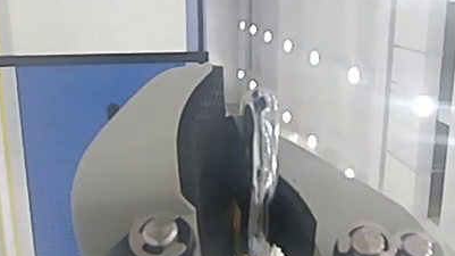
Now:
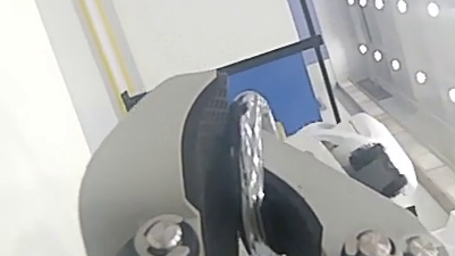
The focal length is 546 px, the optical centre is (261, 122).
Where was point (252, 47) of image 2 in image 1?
[138, 43]
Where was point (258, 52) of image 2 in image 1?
[144, 50]
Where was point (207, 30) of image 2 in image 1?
[96, 12]
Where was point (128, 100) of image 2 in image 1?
out of view
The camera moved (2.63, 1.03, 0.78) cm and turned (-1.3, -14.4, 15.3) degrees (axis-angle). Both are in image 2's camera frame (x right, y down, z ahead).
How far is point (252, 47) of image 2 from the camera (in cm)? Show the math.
Match in image 1: (138, 43)
Lens distortion: small
With the camera's turn undone = (138, 43) rotated by (1.3, 14.4, -15.3) degrees = (258, 49)
Parallax in x = 258 − 252 = 6 px, too small to triangulate
Depth ≈ 322.3 cm
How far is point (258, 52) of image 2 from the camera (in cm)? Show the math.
Match in image 1: (144, 50)
Lens distortion: small
With the camera's turn undone = (144, 50) rotated by (1.3, 14.4, -15.3) degrees = (265, 54)
Parallax in x = 265 − 258 = 7 px, too small to triangulate
Depth ≈ 323.5 cm
